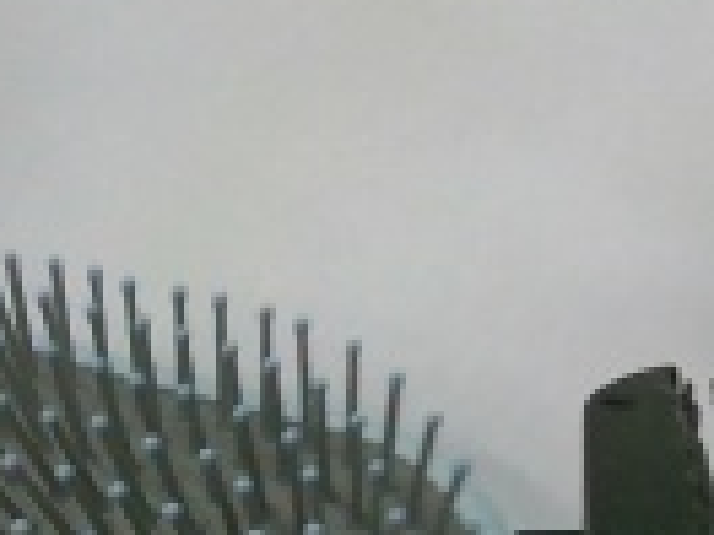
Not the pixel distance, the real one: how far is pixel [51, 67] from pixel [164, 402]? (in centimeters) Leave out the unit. 13.8
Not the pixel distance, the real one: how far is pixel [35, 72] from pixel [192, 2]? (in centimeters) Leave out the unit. 3.6
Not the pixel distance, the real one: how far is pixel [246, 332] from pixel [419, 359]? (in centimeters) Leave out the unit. 3.0
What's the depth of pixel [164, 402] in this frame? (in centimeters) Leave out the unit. 14.7
